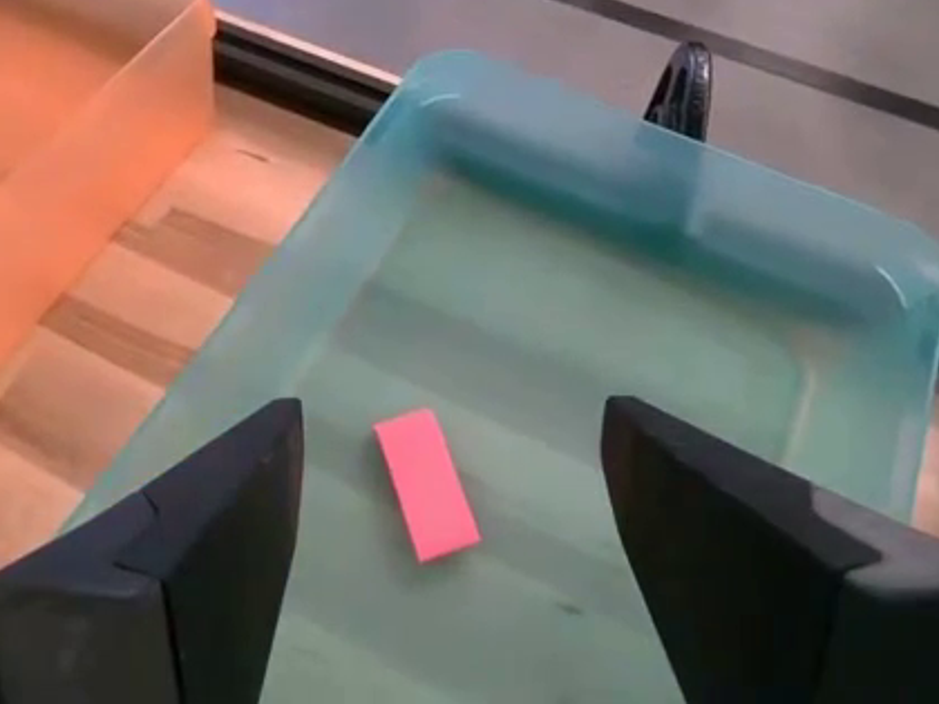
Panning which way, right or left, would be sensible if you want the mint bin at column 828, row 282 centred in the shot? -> right
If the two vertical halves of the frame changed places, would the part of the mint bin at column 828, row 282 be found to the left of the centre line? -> yes
